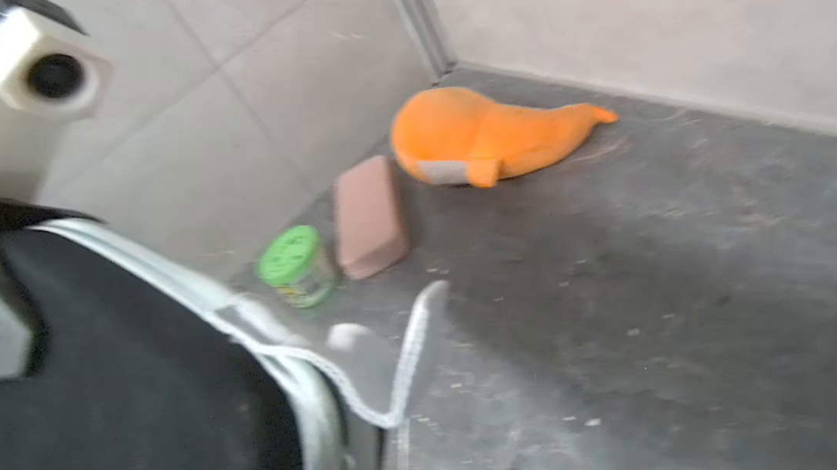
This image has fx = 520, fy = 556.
Give a pixel on the orange plush whale, and its distance along the optical axis in cm.
=> (481, 134), 51 cm
Point to the pink case, then give the depth in cm.
=> (372, 216), 54 cm
At which pixel can you see the green tin, and how far away, in cm?
=> (296, 255), 52 cm
